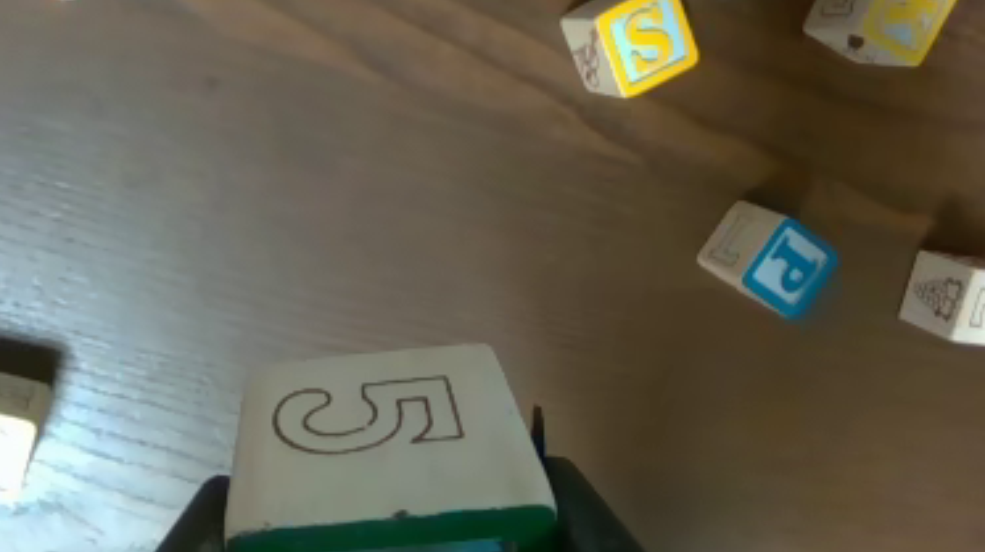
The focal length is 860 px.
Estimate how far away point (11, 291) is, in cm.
29.3
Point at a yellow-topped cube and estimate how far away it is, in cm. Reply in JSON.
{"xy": [885, 1], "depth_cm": 29.3}
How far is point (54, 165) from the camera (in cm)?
28.6
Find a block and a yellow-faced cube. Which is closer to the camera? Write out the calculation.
Block: at (392, 497), depth ≈ 7.7 cm
Yellow-faced cube: at (627, 27), depth ≈ 27.8 cm
Comparison: 7.7 < 27.8
Closer: block
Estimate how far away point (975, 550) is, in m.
0.404
